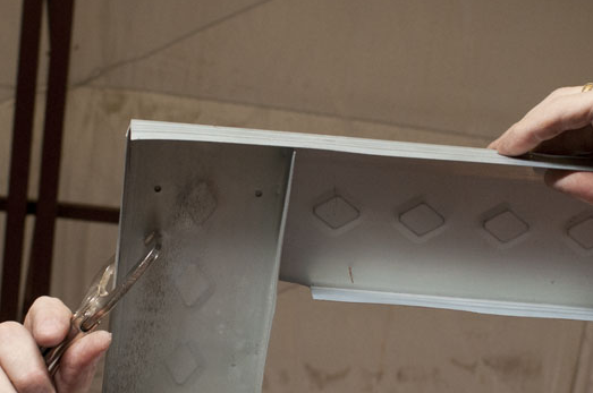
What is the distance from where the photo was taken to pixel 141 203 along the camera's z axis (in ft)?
2.38

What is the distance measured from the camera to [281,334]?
156 inches

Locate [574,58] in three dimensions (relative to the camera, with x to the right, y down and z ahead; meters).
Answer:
(1.10, -0.54, 3.90)

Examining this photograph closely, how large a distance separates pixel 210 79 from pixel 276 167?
3118 mm

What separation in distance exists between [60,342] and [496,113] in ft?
10.8

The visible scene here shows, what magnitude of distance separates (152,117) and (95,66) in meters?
0.30

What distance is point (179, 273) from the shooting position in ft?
2.50

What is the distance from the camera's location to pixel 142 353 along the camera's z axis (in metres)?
0.79

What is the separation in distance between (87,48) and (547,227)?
10.3ft

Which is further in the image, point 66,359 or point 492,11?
point 492,11

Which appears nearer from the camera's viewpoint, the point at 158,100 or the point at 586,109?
the point at 586,109

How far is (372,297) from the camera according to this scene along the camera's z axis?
0.85 meters

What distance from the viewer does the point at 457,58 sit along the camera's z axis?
386 centimetres

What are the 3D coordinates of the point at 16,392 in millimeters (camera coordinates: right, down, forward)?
(-241, 168, 810)

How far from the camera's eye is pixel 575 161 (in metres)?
0.83

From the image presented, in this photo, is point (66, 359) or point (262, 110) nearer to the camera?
point (66, 359)

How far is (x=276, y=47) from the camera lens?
12.5ft

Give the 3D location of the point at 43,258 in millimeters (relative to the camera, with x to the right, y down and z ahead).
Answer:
(-996, 246, 3738)

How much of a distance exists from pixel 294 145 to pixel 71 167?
3.23m

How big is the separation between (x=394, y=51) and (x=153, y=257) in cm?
320

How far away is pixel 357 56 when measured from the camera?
3836 mm
